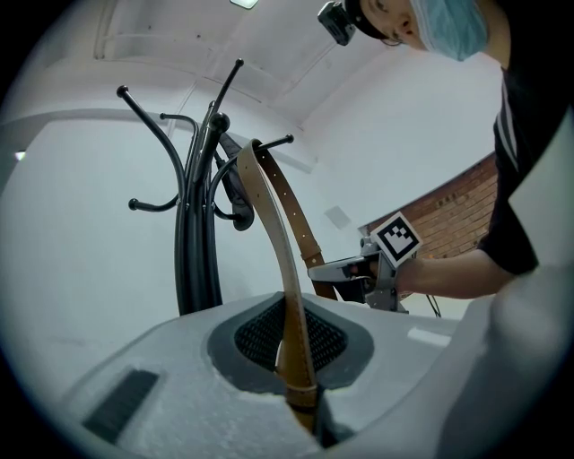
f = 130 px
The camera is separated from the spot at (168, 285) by 36.4 centimetres.
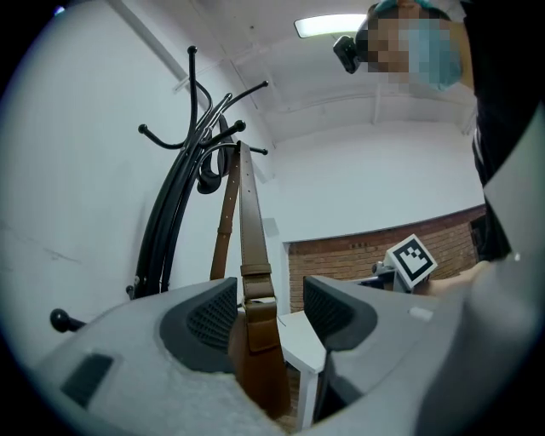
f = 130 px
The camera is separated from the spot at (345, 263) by 121.0 centimetres.
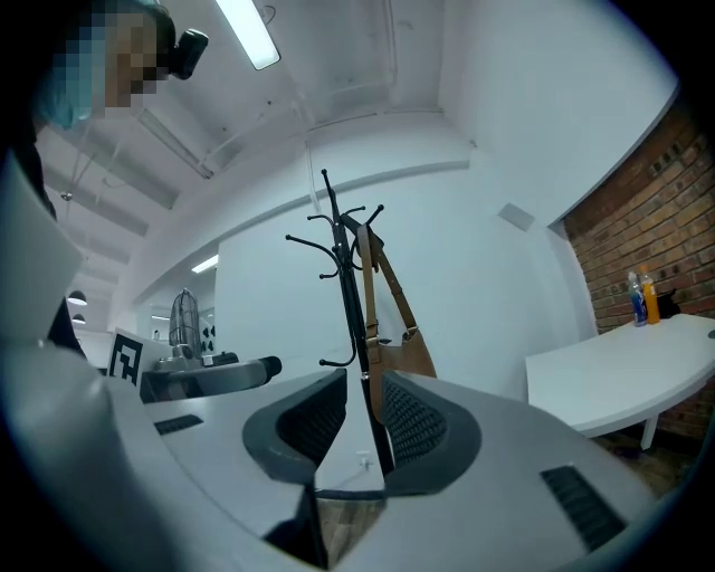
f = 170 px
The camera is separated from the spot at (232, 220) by 125.4 centimetres.
